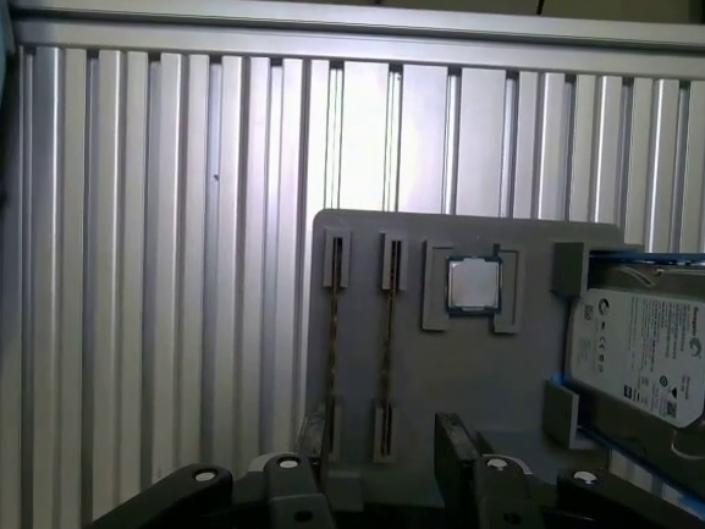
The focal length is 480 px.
Operator: Determine whether the gray holder @ x=445, y=384 is positioned at a distance of less than 31 inches from the camera. (yes/no)
Robot: Yes.
Operator: Determine whether the point at x=204, y=94 is positioned at a distance of less than 7 inches from the camera. (yes/no)
Robot: No.
Operator: Determine whether the slatted worktop @ x=141, y=286 is positioned at a distance of less than 5.4 inches from the camera. (yes/no)
Robot: No.
Operator: Determine whether the point at x=378, y=26 is positioned at a distance of less than 6.6 inches from the camera. (yes/no)
Robot: No.
Operator: Determine whether the processor chip @ x=472, y=284 is positioned at a distance of less than 7 inches from the camera. (yes/no)
Robot: No.
Operator: Determine whether the ram @ x=386, y=334 is positioned at a distance of less than 30 inches from the camera. (yes/no)
Robot: Yes.
